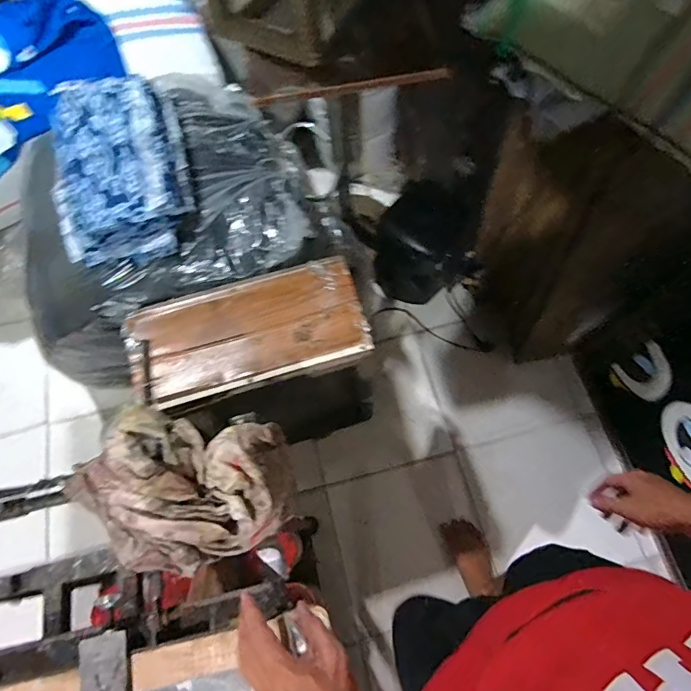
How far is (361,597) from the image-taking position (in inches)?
49.47

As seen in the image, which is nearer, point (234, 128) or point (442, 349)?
point (234, 128)

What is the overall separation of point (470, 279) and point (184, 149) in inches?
35.79

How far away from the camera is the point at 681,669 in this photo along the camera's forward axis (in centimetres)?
27.5

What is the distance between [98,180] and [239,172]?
0.965 ft

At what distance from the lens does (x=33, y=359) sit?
1573 mm

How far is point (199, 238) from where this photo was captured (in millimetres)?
997

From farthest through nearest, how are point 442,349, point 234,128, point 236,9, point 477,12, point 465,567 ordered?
point 442,349 > point 465,567 > point 234,128 > point 236,9 > point 477,12

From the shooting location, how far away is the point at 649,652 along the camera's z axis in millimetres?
298

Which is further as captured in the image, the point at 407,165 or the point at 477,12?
the point at 407,165

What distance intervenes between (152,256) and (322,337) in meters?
0.40

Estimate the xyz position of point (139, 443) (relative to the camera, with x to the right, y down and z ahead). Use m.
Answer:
(-0.257, 0.123, 0.585)

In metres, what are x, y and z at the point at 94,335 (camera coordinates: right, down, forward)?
(-0.571, -0.022, 1.068)

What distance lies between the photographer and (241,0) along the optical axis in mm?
889

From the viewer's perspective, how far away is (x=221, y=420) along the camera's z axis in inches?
49.93

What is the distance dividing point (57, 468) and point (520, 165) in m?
1.55

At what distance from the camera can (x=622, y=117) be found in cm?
75.9

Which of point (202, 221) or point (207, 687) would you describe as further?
point (202, 221)

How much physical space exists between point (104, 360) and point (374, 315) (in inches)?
32.31

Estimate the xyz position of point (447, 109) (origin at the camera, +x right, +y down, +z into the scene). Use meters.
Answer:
(0.265, -0.612, 1.202)

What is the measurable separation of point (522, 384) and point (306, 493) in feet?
2.46

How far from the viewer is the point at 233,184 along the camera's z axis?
1066 mm

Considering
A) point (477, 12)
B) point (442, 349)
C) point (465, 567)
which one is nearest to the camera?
point (477, 12)
